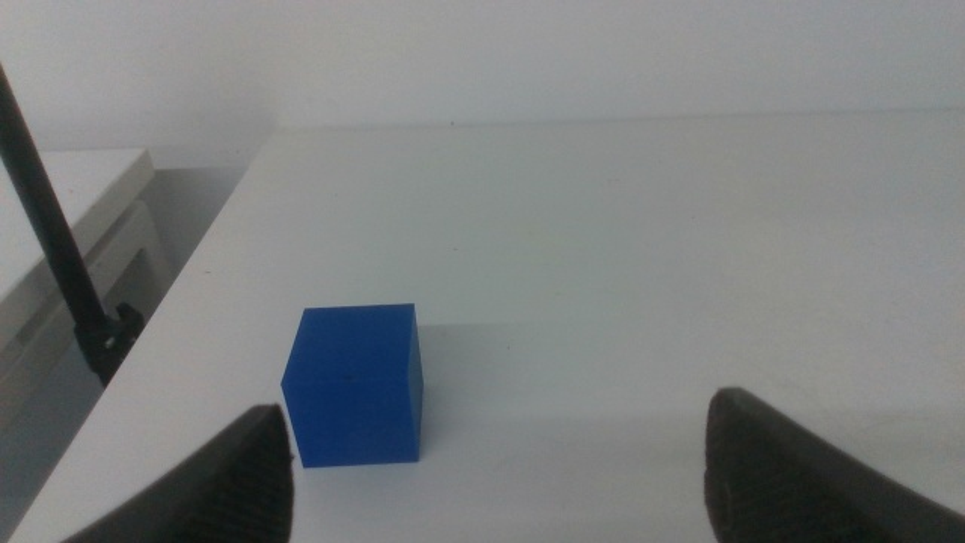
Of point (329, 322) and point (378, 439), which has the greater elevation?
Point (329, 322)

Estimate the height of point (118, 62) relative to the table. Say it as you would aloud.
Seventy-one millimetres

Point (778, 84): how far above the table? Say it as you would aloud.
Twenty-three millimetres

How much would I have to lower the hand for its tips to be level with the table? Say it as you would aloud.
One hundred forty-two millimetres

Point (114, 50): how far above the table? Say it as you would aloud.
Eighty millimetres

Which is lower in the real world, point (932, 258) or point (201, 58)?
Point (932, 258)

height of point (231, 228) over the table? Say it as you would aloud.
Zero millimetres

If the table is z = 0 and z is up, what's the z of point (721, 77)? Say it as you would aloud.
Thirty-three millimetres

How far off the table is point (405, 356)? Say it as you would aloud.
Fifty-three millimetres

